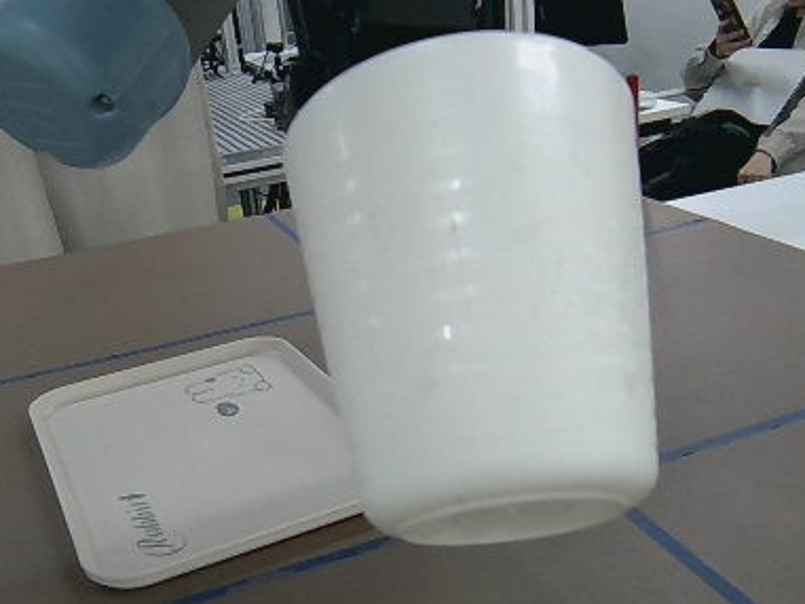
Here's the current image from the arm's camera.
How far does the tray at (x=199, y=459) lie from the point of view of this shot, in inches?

Roughly 27.4 in from the viewpoint.

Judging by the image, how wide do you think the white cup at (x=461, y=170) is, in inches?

I'd estimate 3.0 in.

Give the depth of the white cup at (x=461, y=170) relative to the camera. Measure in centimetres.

Its depth is about 20.3 cm.

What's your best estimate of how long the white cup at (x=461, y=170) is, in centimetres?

I'd put the white cup at (x=461, y=170) at 11.1 cm.

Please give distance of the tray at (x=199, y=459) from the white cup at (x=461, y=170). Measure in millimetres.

Around 519 mm, point to point.

